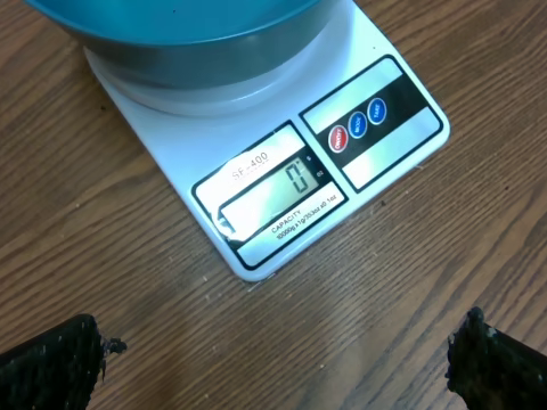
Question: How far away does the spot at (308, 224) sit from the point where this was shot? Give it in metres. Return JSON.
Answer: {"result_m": 0.201}

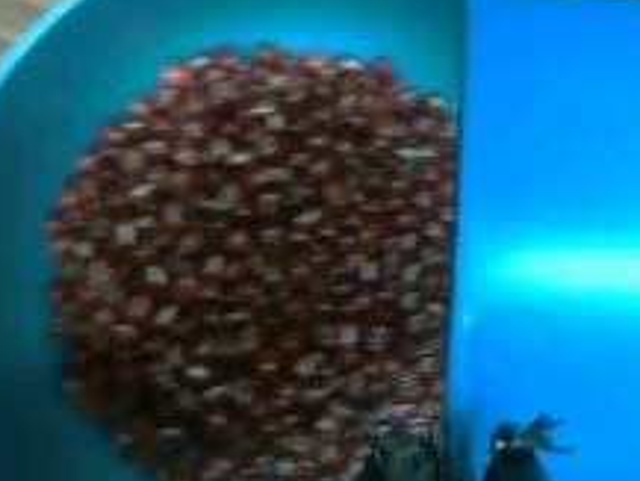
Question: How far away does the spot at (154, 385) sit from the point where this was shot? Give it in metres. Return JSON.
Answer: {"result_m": 0.241}

